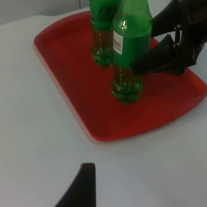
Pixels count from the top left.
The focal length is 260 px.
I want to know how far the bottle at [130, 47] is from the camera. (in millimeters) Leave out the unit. 414
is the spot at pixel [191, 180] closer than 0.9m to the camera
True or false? True
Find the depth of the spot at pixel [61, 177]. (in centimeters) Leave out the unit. 41.6
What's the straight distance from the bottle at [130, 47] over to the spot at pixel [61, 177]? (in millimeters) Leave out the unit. 231
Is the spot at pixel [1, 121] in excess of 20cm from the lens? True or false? True
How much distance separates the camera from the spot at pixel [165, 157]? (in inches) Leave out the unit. 17.3
